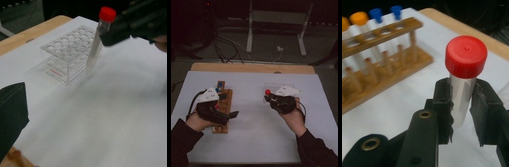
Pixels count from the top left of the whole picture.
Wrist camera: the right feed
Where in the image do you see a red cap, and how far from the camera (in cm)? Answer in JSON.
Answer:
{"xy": [466, 57], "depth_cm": 5.6}

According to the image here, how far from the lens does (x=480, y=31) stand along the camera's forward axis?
1.554 meters

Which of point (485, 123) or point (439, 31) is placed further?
point (439, 31)

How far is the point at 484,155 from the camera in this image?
0.704 feet

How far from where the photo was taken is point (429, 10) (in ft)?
1.951

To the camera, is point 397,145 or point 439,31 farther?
point 439,31

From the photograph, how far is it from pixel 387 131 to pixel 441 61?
0.196 meters

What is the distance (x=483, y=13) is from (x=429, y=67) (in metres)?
1.319

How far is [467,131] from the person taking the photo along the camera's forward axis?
9.49 inches

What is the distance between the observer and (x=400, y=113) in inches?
10.64

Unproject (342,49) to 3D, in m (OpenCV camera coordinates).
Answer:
(-0.126, -0.052, 0.250)

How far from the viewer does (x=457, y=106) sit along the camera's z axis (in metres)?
0.091

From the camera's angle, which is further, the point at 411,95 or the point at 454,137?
the point at 411,95

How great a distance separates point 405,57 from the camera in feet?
1.127

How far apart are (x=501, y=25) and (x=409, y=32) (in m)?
1.516

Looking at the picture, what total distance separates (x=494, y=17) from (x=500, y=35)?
240 mm

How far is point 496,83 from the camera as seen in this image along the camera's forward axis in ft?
1.014

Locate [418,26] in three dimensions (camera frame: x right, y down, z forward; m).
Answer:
(-0.012, -0.116, 0.309)
